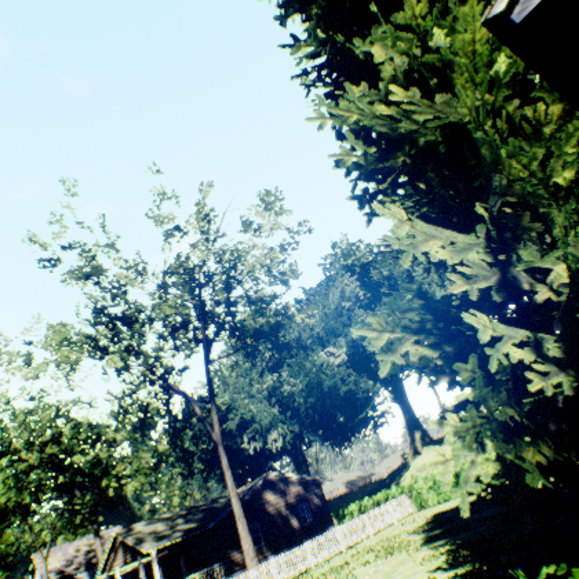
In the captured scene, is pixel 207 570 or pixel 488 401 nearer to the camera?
pixel 488 401

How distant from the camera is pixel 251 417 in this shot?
44.8 metres

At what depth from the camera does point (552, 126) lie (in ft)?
22.9

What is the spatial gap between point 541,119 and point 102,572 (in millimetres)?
43100

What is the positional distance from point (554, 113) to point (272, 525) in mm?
35631

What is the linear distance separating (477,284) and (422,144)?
3.38 metres

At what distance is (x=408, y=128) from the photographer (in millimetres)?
8586

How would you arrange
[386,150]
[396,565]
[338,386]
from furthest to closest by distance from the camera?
[338,386] → [396,565] → [386,150]

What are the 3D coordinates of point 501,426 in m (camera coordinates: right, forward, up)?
(3.07, 6.16, -1.97)

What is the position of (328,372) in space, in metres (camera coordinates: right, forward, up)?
(4.18, 44.39, -8.38)

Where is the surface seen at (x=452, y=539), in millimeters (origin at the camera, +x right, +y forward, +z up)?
(6089, 15980, -9211)

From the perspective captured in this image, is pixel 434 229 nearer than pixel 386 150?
Yes

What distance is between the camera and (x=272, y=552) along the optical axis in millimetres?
33917

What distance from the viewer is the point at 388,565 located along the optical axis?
16506 mm

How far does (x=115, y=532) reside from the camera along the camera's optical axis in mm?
33537

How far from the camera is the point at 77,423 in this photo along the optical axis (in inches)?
1816

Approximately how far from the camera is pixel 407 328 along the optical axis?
27.1 ft

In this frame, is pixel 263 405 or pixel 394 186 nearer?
pixel 394 186

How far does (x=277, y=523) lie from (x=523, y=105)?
35500mm

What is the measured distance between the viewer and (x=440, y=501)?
29.5 meters

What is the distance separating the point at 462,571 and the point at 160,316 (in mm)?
20406

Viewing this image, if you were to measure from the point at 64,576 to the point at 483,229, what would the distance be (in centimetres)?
7026

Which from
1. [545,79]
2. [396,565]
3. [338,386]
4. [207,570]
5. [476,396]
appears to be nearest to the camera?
[545,79]
